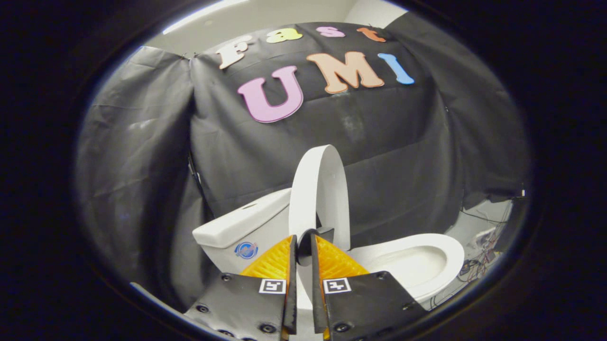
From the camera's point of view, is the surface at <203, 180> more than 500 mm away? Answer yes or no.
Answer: Yes.
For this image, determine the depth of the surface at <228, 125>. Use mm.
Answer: 633
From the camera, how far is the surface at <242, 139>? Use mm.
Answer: 639
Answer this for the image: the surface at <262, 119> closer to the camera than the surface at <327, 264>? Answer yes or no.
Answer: No.
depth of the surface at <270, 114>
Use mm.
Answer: 621
